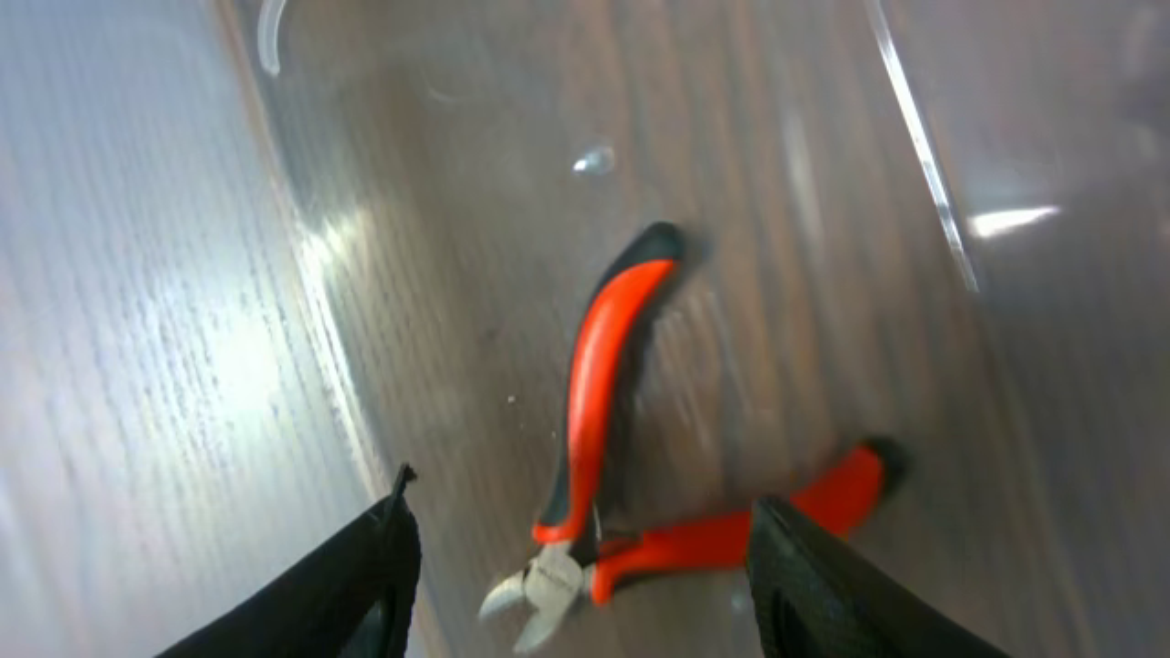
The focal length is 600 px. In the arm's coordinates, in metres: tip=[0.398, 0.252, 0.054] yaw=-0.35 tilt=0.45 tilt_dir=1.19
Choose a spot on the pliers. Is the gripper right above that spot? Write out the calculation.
Pliers: at (578, 567)
Spot straight below the gripper: (576, 471)
Gap right in the picture: about 0.001 m
Gap up in the picture: about -0.025 m
Picture right, in the arm's axes = (cos(yaw), sin(yaw)) = (cos(-0.35), sin(-0.35)) = (0.939, -0.343)
Picture up, in the arm's axes = (-sin(yaw), cos(yaw)) = (0.343, 0.939)
Move = gap right * picture right + gap up * picture up = 0.001 * (0.939, -0.343) + (-0.025) * (0.343, 0.939) = (-0.008, -0.024) m
New position = tip + move = (0.398, 0.252) + (-0.008, -0.024) = (0.390, 0.228) m
Length of the move = sqrt((-0.008)^2 + (-0.024)^2) = 0.025 m
Lined up (within 0.02 m)? 0.025 >= 0.02, so no
